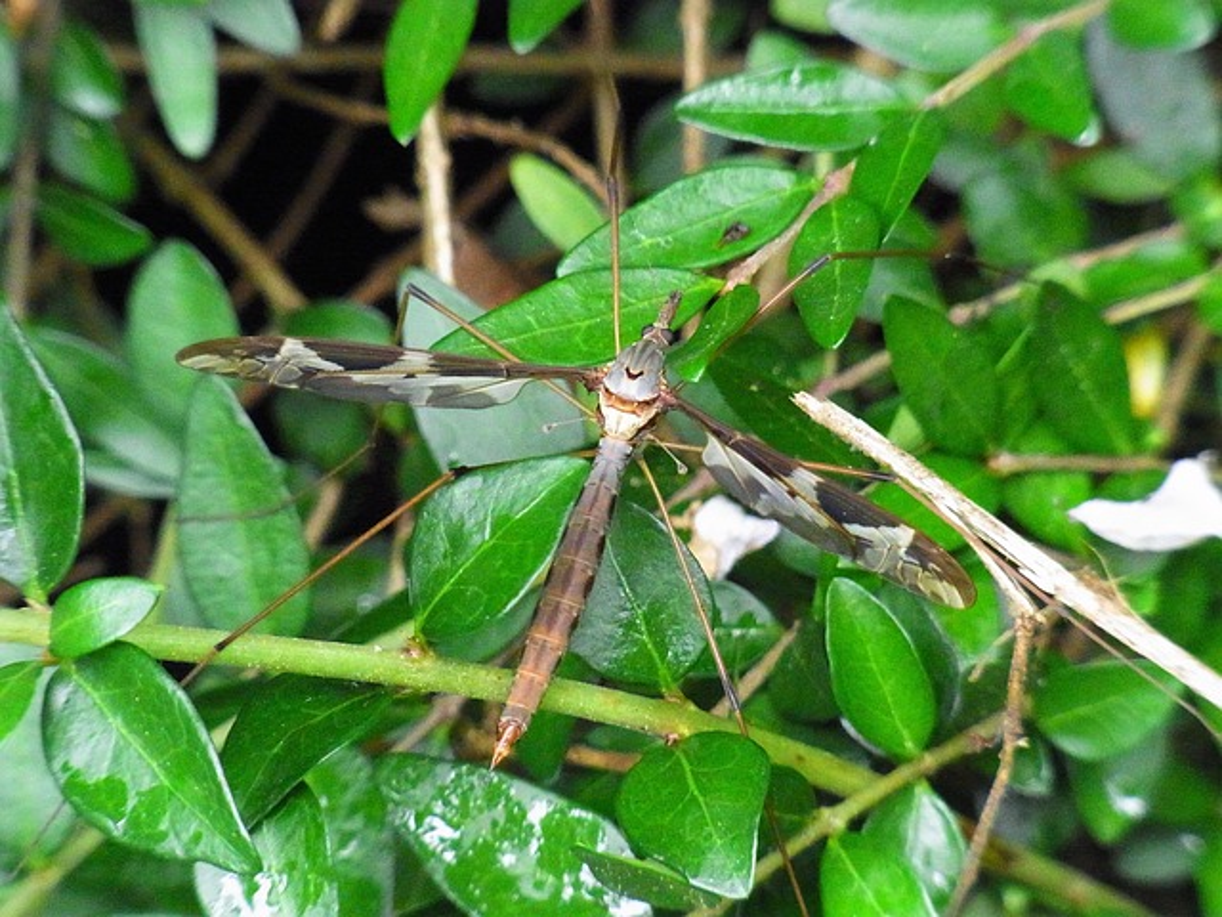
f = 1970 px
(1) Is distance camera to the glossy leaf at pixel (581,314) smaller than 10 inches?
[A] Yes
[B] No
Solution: A
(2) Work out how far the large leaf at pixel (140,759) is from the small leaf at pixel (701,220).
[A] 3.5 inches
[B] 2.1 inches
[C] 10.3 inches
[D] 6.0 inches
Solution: B
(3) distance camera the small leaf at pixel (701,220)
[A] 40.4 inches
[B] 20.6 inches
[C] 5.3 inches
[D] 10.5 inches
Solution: C
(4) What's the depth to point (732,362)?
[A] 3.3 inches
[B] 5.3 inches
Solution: B
